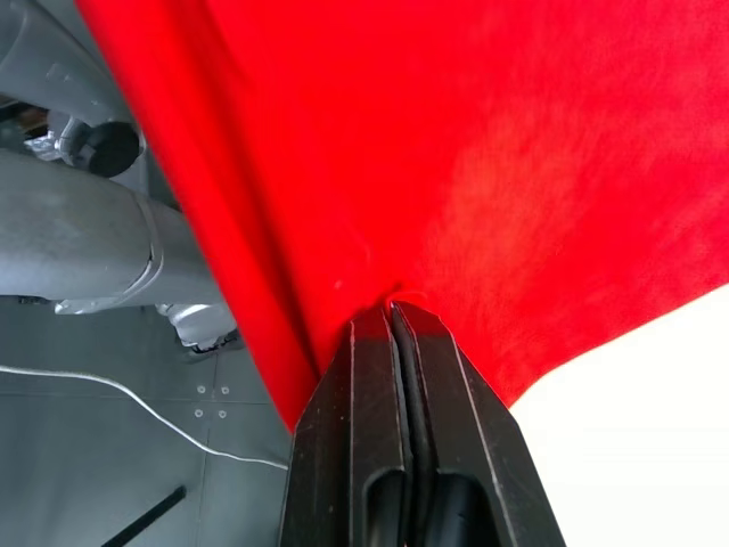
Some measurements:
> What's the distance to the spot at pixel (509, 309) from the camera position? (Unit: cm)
11.4cm
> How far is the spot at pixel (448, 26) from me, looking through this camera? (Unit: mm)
102mm
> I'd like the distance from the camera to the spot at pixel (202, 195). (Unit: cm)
8.6cm
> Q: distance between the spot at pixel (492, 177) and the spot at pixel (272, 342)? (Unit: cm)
6.3cm
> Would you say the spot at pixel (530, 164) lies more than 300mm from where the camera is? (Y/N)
N
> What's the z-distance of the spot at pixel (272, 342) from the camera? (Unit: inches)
3.5in
